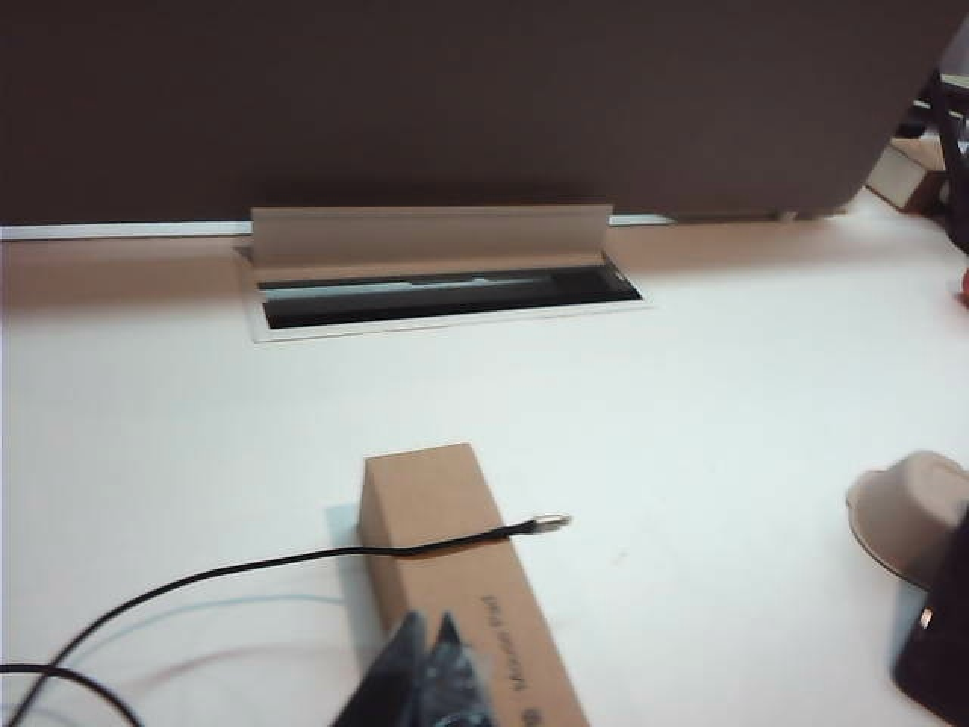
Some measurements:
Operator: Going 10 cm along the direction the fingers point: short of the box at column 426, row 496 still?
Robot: Yes.
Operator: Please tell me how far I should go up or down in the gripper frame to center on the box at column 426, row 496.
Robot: Down: 17.3 cm.
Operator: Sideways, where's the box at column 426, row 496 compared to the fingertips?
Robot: Left: 3.3 cm.
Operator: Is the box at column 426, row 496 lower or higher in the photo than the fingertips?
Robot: Higher.
